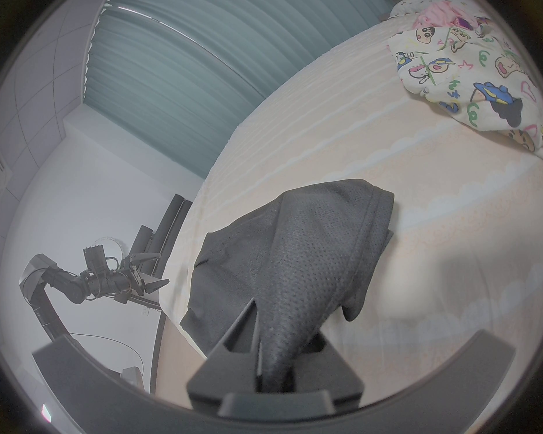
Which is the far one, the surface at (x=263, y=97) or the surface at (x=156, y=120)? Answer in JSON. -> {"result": "surface at (x=156, y=120)"}
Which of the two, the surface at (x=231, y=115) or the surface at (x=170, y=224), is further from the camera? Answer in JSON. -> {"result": "surface at (x=170, y=224)"}
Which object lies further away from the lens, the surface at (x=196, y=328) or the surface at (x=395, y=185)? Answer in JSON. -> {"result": "surface at (x=196, y=328)"}
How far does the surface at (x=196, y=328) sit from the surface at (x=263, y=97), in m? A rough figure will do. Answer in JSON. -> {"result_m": 1.7}
